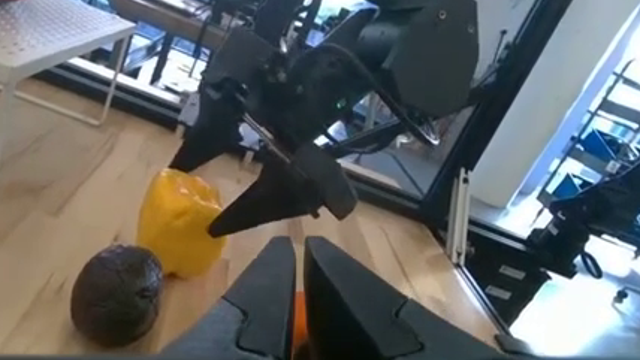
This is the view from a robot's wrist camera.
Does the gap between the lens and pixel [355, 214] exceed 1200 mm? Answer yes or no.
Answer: no
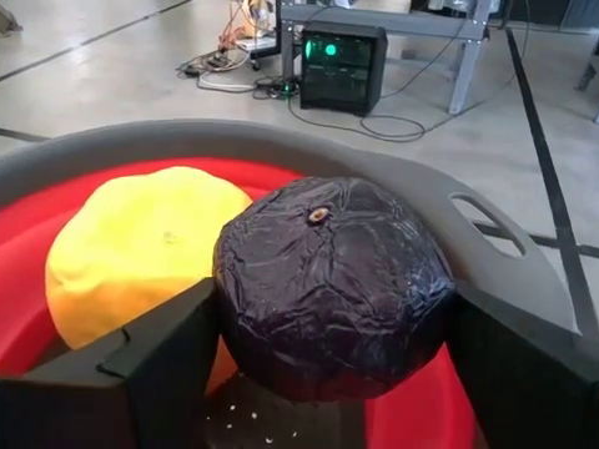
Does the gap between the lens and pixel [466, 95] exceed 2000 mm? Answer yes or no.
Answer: yes
